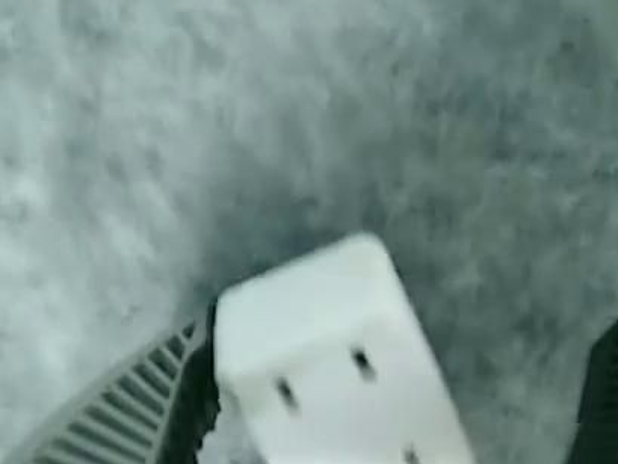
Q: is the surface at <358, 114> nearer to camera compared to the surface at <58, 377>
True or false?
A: True
